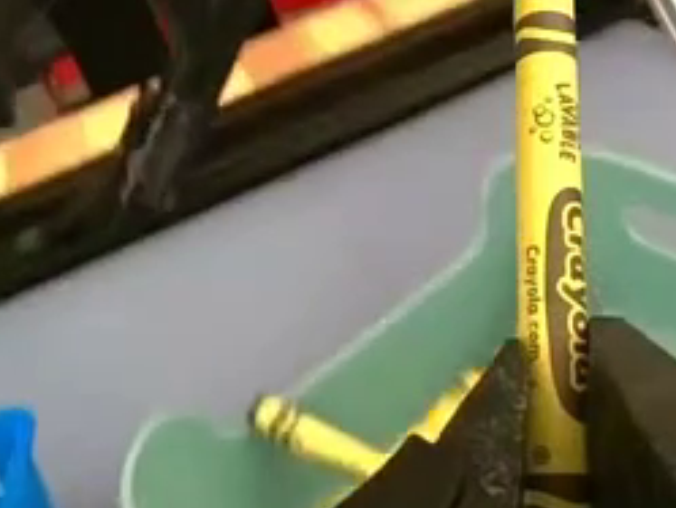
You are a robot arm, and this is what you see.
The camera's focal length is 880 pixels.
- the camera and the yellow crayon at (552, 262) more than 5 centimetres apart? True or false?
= true
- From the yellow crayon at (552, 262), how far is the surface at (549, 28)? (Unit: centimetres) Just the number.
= 3.2
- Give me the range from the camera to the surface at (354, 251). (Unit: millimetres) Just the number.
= 338
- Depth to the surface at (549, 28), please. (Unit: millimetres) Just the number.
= 112
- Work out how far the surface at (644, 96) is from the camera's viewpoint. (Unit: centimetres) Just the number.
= 33.8
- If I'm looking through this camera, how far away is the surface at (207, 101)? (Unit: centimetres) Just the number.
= 35.9
